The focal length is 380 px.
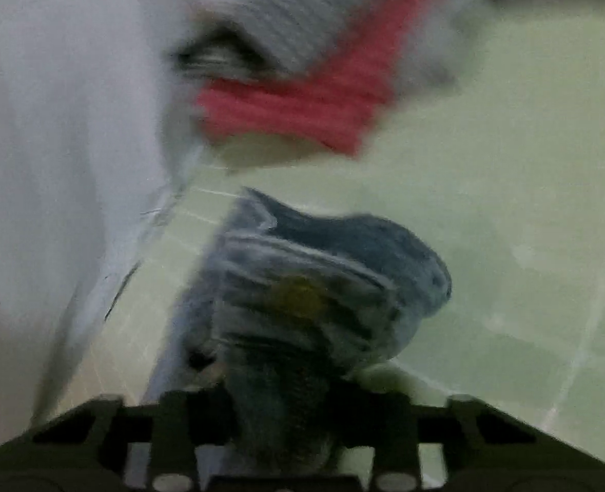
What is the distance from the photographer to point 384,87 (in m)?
0.28

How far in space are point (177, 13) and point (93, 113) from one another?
0.616 feet

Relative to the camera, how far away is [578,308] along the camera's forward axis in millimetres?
144

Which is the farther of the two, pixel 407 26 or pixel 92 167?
pixel 92 167

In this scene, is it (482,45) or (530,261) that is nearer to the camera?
(530,261)

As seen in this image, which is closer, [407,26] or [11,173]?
[407,26]

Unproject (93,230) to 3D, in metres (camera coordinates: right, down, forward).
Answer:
(-0.277, -0.025, 0.456)

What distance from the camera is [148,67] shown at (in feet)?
1.46

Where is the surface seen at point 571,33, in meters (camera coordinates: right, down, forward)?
(0.250, -0.205, 0.251)

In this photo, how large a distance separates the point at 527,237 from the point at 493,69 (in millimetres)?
190

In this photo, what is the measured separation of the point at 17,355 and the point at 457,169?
20.93 inches

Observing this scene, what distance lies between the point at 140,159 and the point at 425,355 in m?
0.44

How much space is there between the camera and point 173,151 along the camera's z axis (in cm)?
49.6

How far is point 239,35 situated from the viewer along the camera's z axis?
0.28m

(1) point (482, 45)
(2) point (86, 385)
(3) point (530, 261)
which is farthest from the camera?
(2) point (86, 385)

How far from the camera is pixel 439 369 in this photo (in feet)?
0.57

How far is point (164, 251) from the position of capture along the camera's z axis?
0.48 metres

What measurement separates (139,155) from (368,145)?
31.5 cm

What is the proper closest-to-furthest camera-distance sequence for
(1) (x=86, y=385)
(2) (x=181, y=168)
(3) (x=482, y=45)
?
(3) (x=482, y=45) → (1) (x=86, y=385) → (2) (x=181, y=168)

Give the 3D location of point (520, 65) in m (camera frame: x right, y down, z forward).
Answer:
(0.189, -0.161, 0.268)

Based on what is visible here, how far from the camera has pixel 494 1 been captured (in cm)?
32.7

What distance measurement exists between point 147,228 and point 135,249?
0.03 metres

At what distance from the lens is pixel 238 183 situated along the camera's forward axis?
46.3cm
